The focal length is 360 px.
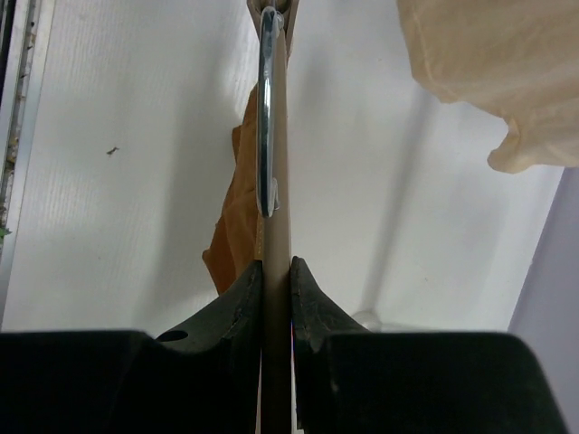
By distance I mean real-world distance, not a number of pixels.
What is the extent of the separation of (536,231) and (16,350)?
0.668 m

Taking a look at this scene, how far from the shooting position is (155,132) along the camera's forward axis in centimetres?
37.5

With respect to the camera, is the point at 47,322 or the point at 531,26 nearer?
the point at 531,26

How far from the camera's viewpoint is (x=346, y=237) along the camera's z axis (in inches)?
18.24

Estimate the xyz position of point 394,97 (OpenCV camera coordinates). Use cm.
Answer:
(13.0, -15.3, 44.6)

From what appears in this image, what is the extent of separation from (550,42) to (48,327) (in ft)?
1.667

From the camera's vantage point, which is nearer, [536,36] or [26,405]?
[26,405]

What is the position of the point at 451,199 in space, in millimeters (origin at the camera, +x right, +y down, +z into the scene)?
(226, -29, 500)

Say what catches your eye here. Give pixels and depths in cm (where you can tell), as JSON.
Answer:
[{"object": "bar", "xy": [277, 226], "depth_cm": 14.4}, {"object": "underwear", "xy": [236, 217]}, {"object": "metal hook", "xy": [266, 108]}]

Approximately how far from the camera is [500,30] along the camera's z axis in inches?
9.13

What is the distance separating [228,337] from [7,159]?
399mm

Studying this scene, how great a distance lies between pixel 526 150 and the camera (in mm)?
323

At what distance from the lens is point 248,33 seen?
15.06 inches

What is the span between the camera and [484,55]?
0.250 m

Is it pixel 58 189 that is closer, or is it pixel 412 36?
pixel 412 36

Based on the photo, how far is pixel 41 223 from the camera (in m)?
0.361

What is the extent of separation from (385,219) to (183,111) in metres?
0.283

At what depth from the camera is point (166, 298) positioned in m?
0.412
